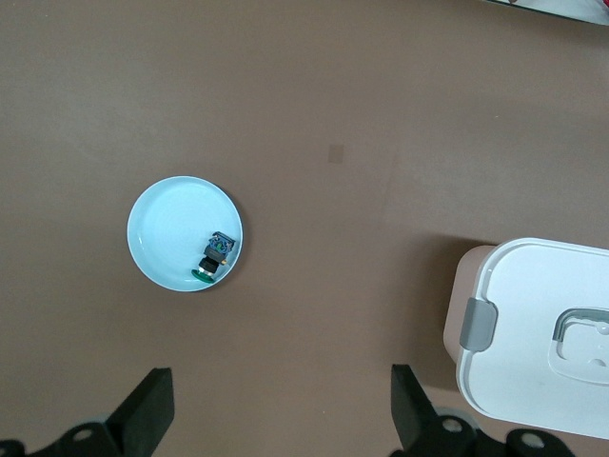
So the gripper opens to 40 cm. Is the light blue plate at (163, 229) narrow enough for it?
Yep

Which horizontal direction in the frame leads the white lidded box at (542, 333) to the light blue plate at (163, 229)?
Left

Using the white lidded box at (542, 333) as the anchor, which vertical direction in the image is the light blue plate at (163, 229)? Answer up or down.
Up

